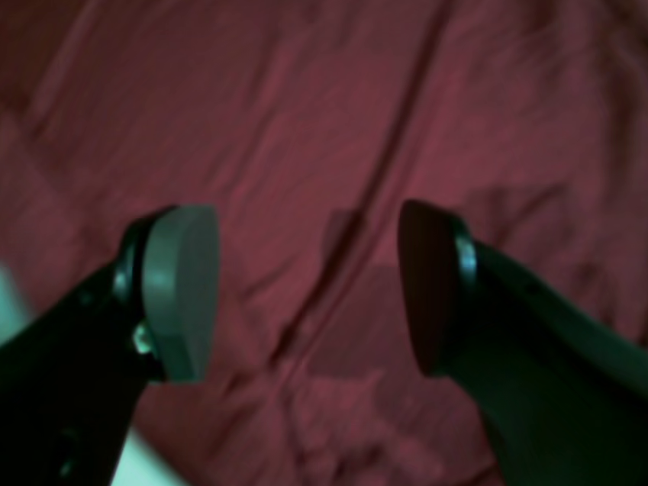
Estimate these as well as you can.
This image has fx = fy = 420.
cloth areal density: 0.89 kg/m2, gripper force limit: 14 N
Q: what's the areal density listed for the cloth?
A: 0.89 kg/m2
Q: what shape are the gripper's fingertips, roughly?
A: Flat pads with rounded corners
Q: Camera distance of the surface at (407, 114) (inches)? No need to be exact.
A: 10
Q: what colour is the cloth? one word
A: Maroon
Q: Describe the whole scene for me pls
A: A wrinkled dark red cloth fills most of the view, with folds running across it. Two dark gripper fingers reach in from the lower left and lower right, held apart. A bit of pale surface shows at the lower left.
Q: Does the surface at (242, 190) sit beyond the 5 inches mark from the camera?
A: yes
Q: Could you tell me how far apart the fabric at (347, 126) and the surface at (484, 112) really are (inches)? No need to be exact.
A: 3
